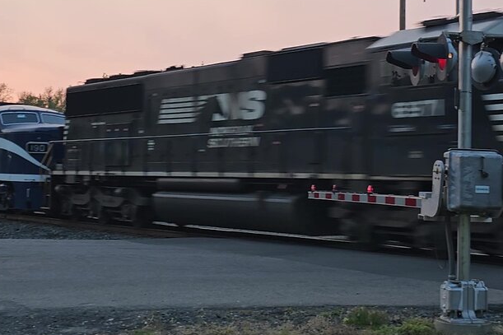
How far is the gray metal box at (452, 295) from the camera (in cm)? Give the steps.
Edges: (448, 280), (448, 314)
True size ≈ 28.4 cm
Size in pixels = 314 - 280 = 34 px
Focal length ≈ 790 px
Distance = focal length * true size / size in pixels = 790 * 28.4 / 34 = 659.9 cm
